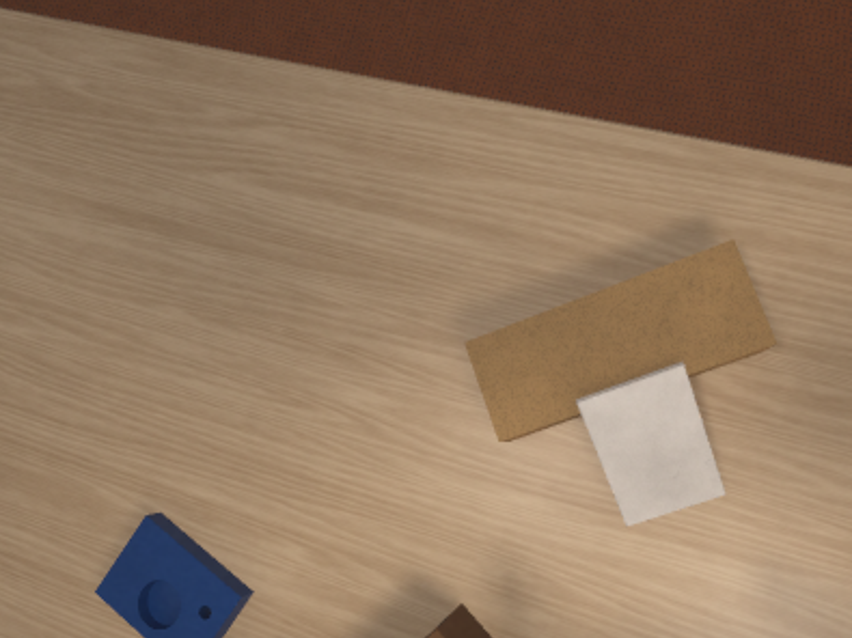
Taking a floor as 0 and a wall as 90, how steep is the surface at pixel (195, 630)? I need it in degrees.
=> 1°
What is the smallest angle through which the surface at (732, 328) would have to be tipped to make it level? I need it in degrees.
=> 0°
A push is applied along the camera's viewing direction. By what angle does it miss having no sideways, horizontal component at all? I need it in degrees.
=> 18°
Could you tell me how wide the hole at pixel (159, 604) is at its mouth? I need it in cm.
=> 2.6 centimeters
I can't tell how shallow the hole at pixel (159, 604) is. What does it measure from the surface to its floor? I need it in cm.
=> 0.9 centimeters
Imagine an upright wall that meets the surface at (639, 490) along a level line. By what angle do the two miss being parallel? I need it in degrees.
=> 58°
